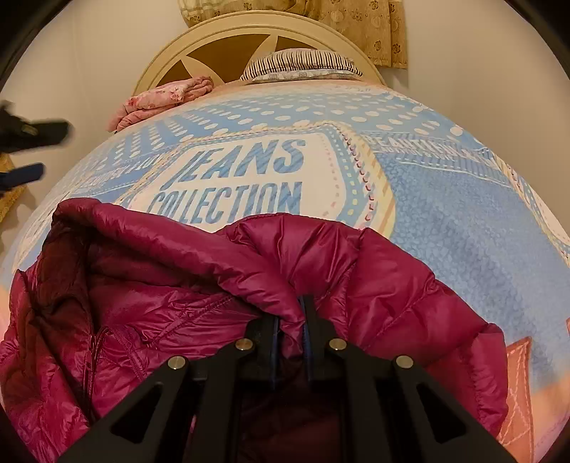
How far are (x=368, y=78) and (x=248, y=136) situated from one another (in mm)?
1275

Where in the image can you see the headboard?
[227,42]

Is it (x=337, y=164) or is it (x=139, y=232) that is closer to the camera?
(x=139, y=232)

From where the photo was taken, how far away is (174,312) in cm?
11.1

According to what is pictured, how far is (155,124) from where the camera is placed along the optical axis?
1.975ft

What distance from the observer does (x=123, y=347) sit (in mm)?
94

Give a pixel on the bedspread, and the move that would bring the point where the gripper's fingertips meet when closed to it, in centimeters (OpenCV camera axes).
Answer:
(463, 228), offset (15.4, -5.1, 1.7)

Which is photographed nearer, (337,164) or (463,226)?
(463,226)

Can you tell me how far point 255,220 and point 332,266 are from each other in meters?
0.05

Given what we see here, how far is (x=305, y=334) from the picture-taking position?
0.277 feet

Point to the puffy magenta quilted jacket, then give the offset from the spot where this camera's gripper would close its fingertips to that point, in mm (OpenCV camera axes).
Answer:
[178,285], offset (-67, -12, -8)

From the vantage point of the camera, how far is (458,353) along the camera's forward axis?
0.234 ft

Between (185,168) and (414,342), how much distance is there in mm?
309

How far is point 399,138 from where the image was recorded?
27.6 cm

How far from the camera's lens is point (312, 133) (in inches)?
11.54

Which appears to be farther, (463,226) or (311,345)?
(463,226)

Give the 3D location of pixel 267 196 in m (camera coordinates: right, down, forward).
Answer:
(-0.018, -0.044, 0.199)

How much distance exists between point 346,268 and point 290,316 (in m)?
0.04

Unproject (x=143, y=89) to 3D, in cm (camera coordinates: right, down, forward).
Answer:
(-109.5, -118.7, 108.2)

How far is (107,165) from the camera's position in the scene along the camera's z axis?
0.39 metres
